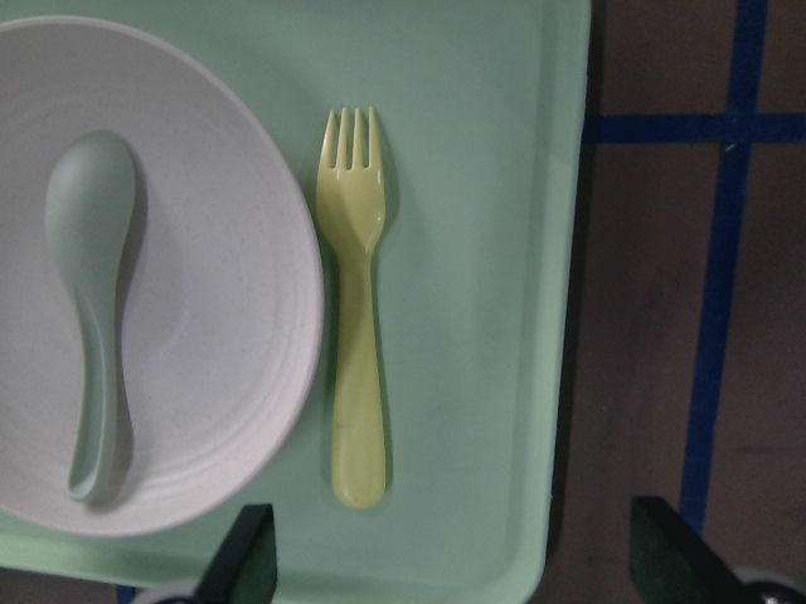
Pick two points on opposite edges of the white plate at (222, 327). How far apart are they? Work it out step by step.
True size ≈ 18.1 cm
Edge pixels: (161, 42), (161, 527)
Size in pixels = 527 − 42 = 485 px
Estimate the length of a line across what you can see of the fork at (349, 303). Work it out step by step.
True size ≈ 15.5 cm
Edge pixels: (349, 112), (351, 506)
Size in pixels = √((351 − 349)² + (506 − 112)²) = 394 px
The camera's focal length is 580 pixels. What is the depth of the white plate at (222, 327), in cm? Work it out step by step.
Distance = focal length × true size ÷ size in pixels = 580 × 18.1 ÷ 485 = 21.6 cm
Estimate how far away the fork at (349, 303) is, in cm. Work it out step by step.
Distance = focal length × true size ÷ size in pixels = 580 × 15.5 ÷ 394 = 22.8 cm
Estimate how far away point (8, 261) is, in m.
0.24
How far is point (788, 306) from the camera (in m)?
0.21
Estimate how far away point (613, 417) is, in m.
0.22
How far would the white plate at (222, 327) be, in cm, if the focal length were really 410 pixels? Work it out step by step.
Distance = focal length × true size ÷ size in pixels = 410 × 18.1 ÷ 485 = 15.3 cm
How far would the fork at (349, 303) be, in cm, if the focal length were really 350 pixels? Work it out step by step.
Distance = focal length × true size ÷ size in pixels = 350 × 15.5 ÷ 394 = 13.8 cm
